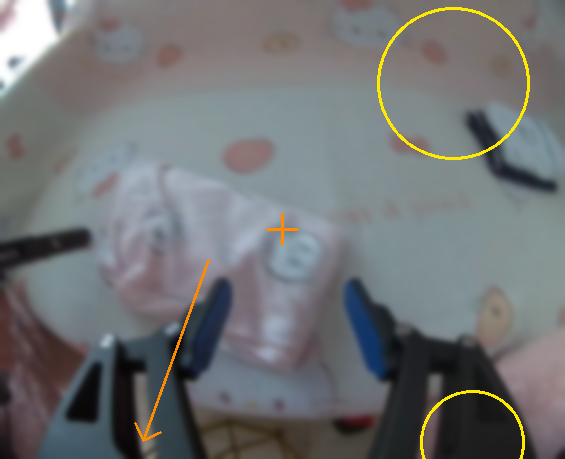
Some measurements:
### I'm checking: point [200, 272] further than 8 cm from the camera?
Yes.

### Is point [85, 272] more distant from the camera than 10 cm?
Yes.

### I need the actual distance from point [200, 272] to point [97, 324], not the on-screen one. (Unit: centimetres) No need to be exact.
About 18 cm apart.

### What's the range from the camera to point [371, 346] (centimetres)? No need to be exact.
Its depth is about 8 cm.

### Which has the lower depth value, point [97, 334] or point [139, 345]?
Point [139, 345] is closest.

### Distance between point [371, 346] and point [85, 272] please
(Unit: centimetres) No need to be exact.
I get 32 cm.

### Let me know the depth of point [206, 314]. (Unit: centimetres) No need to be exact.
Roughly 9 cm.

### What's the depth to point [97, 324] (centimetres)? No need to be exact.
Somewhere near 19 cm.

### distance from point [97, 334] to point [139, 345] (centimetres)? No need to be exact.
22 cm or so.

